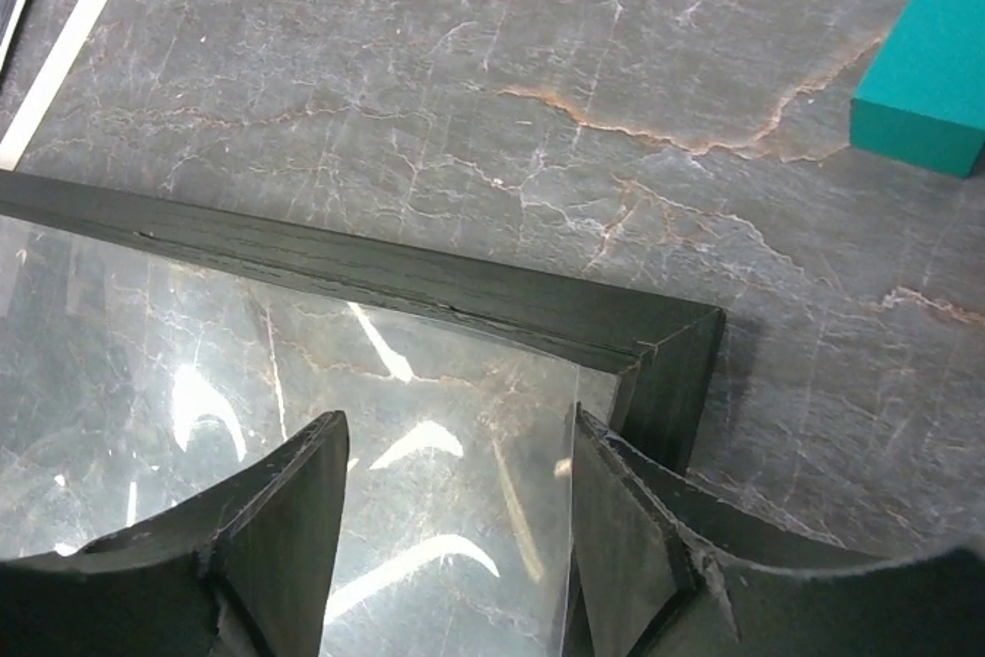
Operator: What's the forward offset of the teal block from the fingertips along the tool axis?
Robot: 3.8 cm.
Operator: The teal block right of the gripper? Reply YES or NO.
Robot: YES.
